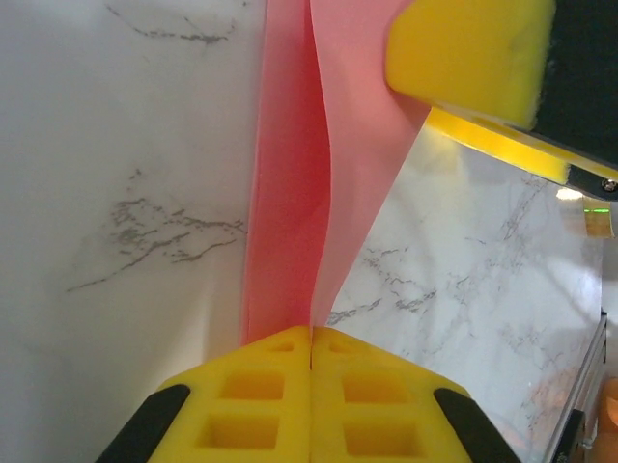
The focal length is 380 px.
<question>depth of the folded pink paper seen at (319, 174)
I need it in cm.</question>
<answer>roughly 9.5 cm</answer>
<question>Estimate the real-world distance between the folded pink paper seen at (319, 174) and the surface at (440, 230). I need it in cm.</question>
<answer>roughly 7.8 cm</answer>
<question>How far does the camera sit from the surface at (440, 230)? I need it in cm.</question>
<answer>roughly 15.2 cm</answer>
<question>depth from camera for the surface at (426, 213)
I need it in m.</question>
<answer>roughly 0.143 m</answer>
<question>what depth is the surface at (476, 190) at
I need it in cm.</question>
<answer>roughly 17.6 cm</answer>
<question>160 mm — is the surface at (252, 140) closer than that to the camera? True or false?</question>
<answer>true</answer>
